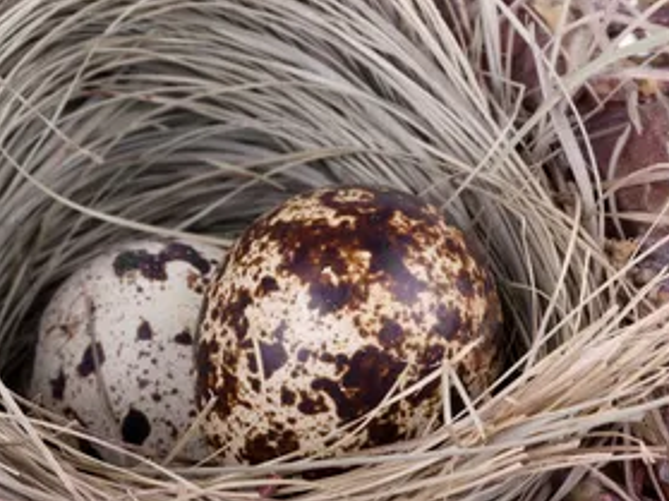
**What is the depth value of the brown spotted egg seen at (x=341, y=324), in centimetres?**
20.8 centimetres

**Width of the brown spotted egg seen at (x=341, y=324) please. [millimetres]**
26 millimetres

